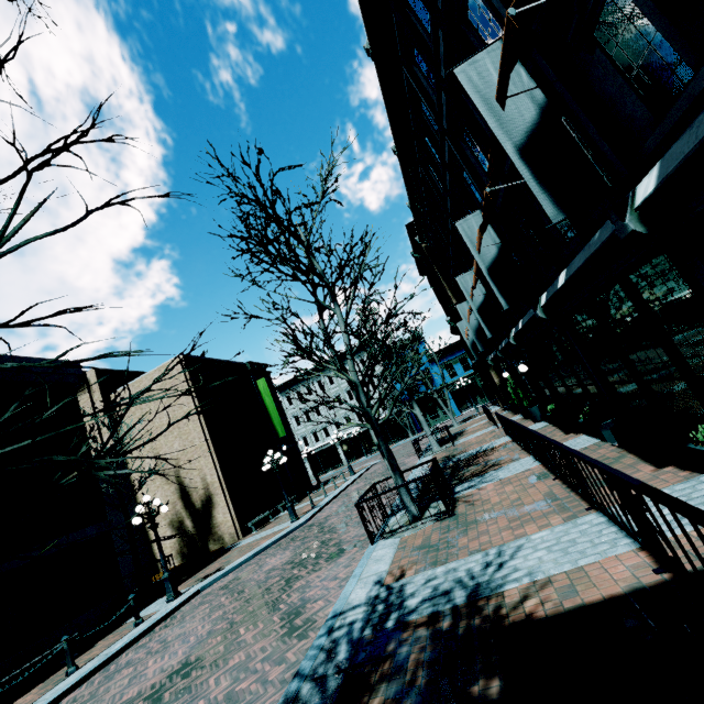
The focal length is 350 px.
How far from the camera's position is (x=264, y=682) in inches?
197

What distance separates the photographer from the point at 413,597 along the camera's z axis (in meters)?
5.16

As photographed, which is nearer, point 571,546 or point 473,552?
point 571,546

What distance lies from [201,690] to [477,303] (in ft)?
45.3

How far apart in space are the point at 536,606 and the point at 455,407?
39282 millimetres

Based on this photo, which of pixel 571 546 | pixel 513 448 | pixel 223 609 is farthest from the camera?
pixel 513 448

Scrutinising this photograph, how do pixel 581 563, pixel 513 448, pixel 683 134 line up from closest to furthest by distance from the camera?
1. pixel 683 134
2. pixel 581 563
3. pixel 513 448

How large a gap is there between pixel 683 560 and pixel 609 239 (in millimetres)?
4007

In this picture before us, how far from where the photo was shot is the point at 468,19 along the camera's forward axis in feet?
21.5

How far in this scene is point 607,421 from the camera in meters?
8.26

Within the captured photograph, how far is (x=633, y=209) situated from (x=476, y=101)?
8.65ft

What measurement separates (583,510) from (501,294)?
5.68 metres

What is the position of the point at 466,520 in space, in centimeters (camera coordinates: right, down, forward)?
(239, 350, 730)

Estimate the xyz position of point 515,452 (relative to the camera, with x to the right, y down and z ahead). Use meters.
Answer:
(5.22, 3.21, 11.24)

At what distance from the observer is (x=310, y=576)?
28.2ft

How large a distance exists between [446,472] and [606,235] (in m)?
10.1

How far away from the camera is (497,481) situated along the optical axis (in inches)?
357

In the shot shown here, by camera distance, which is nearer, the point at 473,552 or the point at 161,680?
the point at 473,552

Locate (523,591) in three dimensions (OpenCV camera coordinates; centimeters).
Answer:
(206, 288, 423)

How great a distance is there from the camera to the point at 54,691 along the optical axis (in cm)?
824

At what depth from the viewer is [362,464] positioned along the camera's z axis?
117ft

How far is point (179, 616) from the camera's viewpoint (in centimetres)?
1035

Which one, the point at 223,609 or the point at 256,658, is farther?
the point at 223,609
